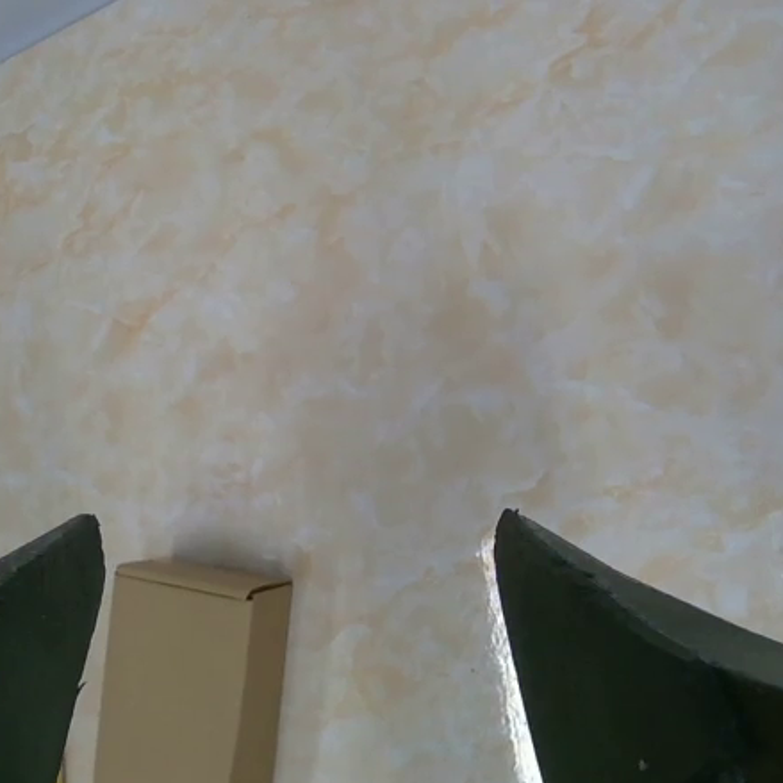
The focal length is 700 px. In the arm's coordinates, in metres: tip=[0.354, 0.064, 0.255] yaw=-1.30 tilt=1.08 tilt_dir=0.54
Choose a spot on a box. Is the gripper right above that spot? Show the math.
Box: at (198, 634)
Spot straight below the gripper: (513, 535)
Offset right in the picture ≈ -0.161 m
Offset up in the picture ≈ -0.055 m
Picture right, in the arm's axes = (cos(yaw), sin(yaw)) = (cos(-1.30), sin(-1.30)) = (0.267, -0.964)
Picture up, in the arm's axes = (-sin(yaw), cos(yaw)) = (0.964, 0.267)
Move = offset right × picture right + offset up × picture up = -0.161 × (0.267, -0.964) + (-0.055) × (0.964, 0.267) = (-0.096, 0.141) m
Goal = tip + move = (0.354, 0.064) + (-0.096, 0.141) = (0.258, 0.205) m
Distance to move = √((-0.096)² + 0.141²) = 0.171 m
Lined up (within 0.02 m)? 0.171 ≥ 0.02, so no
